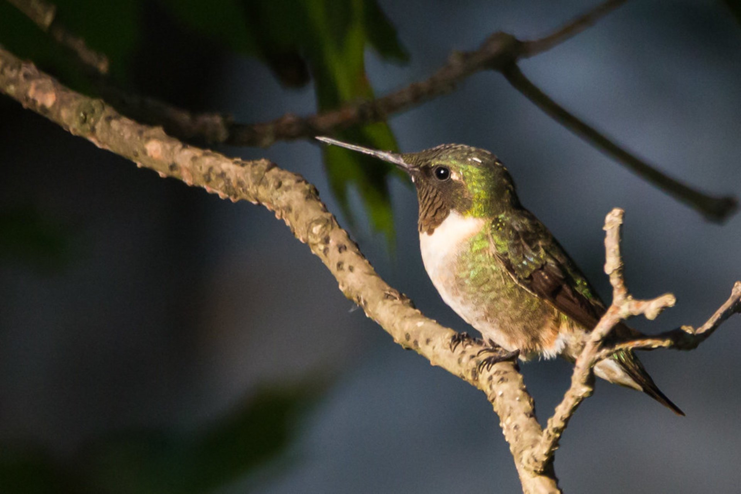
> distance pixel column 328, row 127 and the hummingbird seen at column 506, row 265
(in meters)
0.043 meters
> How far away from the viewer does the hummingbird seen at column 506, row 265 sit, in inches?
8.5 inches
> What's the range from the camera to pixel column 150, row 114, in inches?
8.0 inches
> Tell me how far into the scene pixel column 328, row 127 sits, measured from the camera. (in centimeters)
19.7 centimeters
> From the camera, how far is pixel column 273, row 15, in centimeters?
19.2 centimeters
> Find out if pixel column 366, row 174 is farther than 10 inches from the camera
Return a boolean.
false
